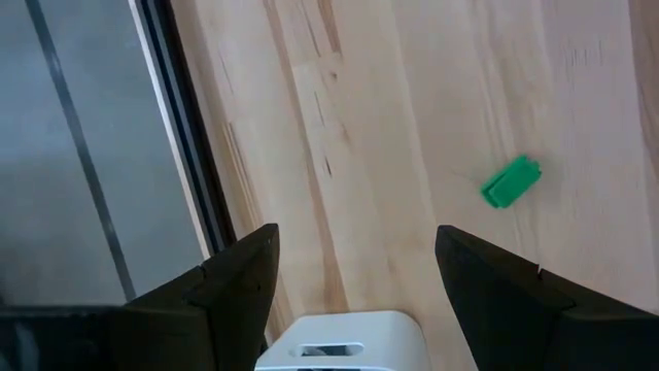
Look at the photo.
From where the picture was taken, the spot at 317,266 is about 29.6 cm away.
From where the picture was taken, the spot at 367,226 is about 27.5 cm away.
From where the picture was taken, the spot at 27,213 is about 168.6 cm away.
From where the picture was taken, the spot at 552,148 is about 22.5 cm away.
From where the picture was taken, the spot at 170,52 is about 28.3 cm away.
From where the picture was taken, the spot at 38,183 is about 153.4 cm away.
